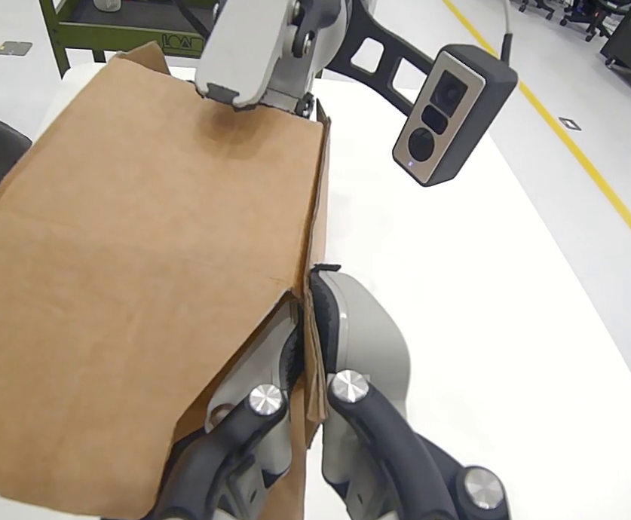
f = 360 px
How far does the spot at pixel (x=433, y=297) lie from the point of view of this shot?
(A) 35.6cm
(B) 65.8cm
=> A
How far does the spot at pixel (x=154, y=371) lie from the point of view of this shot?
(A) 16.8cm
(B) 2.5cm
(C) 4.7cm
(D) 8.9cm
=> D
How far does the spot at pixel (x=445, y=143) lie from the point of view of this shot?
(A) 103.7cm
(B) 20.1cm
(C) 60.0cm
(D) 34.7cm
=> B
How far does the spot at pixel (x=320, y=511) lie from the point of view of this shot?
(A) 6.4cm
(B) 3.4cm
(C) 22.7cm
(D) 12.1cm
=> C
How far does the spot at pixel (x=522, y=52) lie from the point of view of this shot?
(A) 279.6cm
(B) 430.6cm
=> A
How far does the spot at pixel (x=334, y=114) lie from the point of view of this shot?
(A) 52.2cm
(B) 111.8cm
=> A
